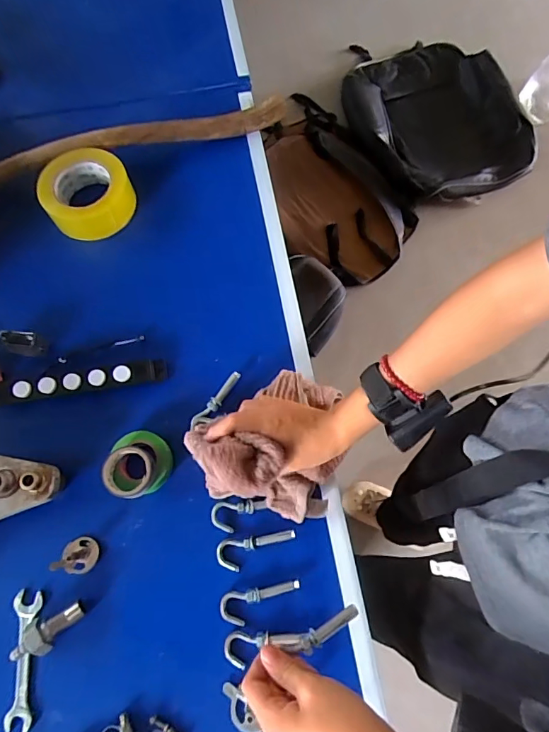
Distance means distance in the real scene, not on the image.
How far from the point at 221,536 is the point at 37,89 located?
0.74 metres

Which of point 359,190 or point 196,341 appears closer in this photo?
point 196,341

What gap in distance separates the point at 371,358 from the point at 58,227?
3.410ft

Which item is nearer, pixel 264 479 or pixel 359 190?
pixel 264 479

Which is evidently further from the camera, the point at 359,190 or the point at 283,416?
the point at 359,190

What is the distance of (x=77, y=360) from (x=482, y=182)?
1.50 meters

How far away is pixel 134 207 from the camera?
2.140 ft

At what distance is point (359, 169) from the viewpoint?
161.0 cm

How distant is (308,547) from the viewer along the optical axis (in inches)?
19.72

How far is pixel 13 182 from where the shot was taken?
66.1 centimetres

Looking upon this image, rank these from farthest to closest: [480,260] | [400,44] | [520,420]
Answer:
[400,44]
[480,260]
[520,420]

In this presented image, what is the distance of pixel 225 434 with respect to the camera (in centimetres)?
46.3

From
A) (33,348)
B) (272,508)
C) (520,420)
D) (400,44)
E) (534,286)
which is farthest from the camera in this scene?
(400,44)

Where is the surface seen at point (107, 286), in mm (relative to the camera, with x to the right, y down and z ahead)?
(-224, -106, 621)

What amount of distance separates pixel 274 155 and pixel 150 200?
1087mm

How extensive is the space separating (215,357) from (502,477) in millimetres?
349

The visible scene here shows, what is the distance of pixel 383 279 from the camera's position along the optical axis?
4.900 feet

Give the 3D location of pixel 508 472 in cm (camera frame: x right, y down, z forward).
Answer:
(18.8, 8.6, 37.3)

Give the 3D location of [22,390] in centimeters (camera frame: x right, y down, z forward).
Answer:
(-30.0, 2.9, 55.1)

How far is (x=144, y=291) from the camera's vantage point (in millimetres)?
625

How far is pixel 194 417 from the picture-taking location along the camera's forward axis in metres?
0.56

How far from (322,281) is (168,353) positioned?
90.7cm

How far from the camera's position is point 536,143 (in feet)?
5.32
